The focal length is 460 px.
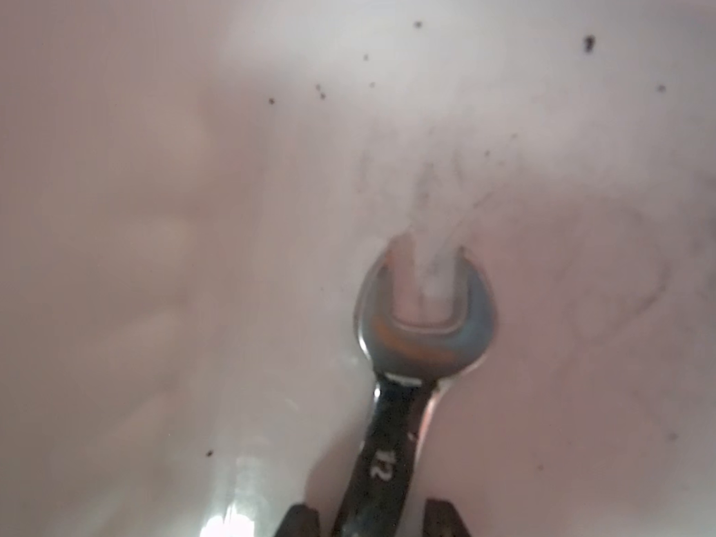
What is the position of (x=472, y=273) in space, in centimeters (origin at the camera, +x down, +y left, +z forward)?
(0.1, -2.3, 9.5)

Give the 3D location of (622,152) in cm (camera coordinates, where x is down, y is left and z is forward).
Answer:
(-2.1, -5.2, 9.0)

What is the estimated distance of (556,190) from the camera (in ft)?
0.301

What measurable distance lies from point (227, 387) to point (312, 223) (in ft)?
0.123

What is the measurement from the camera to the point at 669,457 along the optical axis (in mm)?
97

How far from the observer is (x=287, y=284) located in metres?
0.096

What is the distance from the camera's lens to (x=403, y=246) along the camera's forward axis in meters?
0.094

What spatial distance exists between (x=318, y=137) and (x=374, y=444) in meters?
0.059

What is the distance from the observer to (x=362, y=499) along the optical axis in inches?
3.75

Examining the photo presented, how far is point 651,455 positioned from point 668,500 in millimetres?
11

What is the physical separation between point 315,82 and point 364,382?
0.057 meters

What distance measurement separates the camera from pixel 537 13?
0.087m

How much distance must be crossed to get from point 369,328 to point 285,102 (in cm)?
4.5

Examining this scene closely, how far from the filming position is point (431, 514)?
0.096 metres

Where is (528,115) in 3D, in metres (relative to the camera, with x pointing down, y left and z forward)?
(-0.028, -0.033, 0.090)

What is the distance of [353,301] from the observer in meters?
0.096

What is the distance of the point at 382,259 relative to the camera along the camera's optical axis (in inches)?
3.72

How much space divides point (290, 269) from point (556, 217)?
0.179 feet
